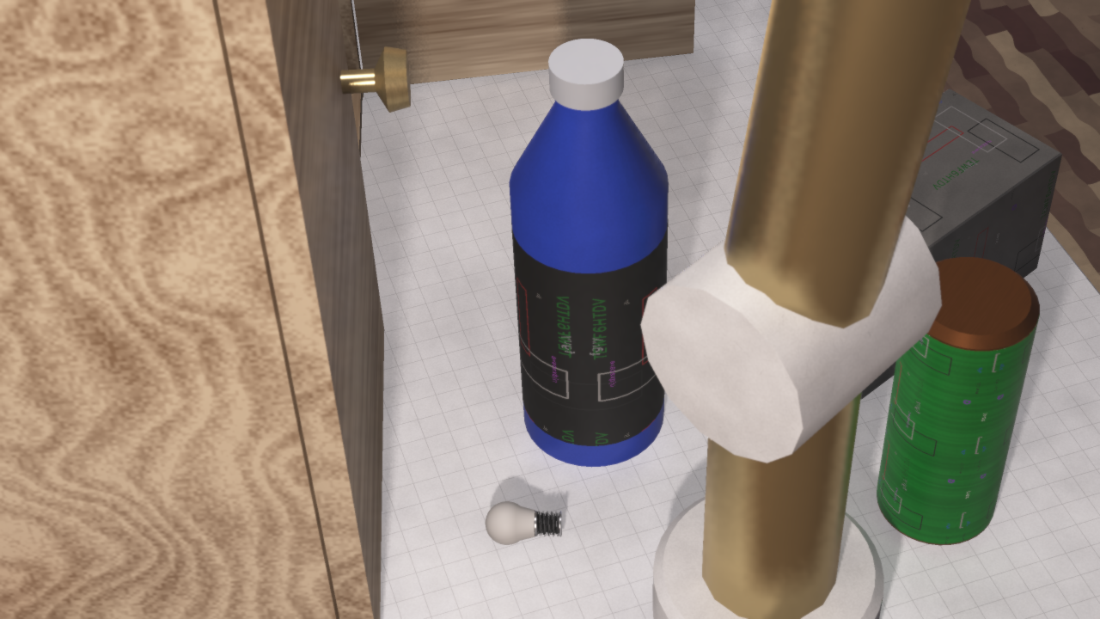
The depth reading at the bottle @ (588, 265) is 74 centimeters.
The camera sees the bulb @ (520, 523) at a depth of 79 centimeters.
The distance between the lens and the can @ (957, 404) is 73 centimeters.
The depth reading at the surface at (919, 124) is 54 centimeters.
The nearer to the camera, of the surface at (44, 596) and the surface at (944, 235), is the surface at (44, 596).
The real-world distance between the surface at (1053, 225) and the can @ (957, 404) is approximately 165 centimeters.
